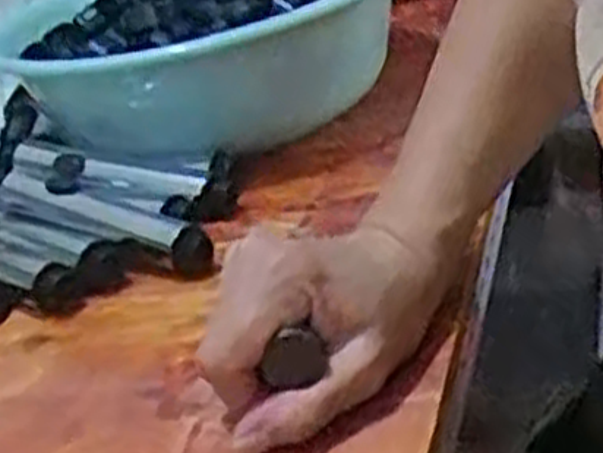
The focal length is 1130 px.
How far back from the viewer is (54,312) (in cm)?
57.7

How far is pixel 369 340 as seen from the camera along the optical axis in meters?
0.45

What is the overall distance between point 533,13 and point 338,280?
164 millimetres

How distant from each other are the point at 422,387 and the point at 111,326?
174mm

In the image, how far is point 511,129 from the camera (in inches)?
20.00

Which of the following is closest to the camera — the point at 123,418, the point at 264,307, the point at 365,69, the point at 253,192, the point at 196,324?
the point at 264,307

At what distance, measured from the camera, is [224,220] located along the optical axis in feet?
2.08

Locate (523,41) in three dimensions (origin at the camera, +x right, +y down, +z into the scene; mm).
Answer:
(100, -84, 512)

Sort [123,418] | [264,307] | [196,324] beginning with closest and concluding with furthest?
[264,307], [123,418], [196,324]

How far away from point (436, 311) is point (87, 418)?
0.16 meters

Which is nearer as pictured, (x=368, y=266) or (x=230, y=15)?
(x=368, y=266)

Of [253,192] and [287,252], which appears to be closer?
[287,252]

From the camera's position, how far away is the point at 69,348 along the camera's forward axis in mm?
547

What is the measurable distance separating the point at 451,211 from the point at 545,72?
8.1cm

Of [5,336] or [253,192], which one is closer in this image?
[5,336]

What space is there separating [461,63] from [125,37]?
31.5 cm

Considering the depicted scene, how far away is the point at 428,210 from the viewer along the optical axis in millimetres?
489

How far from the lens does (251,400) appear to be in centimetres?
44.0

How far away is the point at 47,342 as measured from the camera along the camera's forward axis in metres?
0.56

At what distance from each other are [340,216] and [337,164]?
6.7 cm

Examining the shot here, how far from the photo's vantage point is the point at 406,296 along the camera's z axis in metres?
0.47

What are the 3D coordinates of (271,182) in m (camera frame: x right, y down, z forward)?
(-0.018, -0.026, 0.660)

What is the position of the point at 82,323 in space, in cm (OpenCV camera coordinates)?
(-11.0, 4.9, 56.6)
